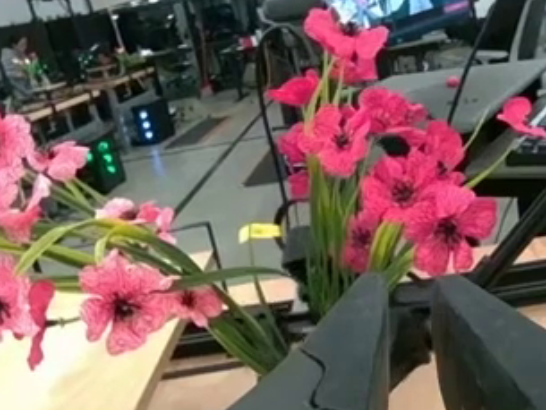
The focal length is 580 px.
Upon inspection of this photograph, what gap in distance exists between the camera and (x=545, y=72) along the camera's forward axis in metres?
1.261

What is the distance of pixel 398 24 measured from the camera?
1234mm

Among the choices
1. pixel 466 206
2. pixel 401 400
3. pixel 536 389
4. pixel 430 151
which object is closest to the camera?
pixel 536 389

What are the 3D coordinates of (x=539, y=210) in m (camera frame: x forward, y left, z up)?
(0.612, -0.296, -0.006)

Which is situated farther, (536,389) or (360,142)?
(360,142)

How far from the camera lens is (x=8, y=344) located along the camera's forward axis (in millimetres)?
542

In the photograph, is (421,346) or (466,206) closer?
(466,206)

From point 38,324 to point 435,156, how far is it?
17.1 cm

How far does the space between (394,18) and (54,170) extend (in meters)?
1.063

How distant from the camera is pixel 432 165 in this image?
22.8cm

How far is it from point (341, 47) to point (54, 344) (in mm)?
388

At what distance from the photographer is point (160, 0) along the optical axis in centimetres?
571.5

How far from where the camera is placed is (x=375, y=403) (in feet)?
0.219

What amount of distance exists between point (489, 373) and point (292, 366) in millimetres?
25

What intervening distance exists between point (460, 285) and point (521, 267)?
656mm

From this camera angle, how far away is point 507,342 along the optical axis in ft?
0.235

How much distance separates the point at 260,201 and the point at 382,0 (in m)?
2.634

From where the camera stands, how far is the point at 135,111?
5.748m

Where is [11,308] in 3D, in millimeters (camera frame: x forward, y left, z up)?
(229, 95, -38)

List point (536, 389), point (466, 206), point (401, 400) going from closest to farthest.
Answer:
point (536, 389) < point (466, 206) < point (401, 400)

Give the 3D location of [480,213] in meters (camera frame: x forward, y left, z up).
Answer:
(0.211, -0.078, -0.003)

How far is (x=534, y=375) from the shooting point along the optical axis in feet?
0.208
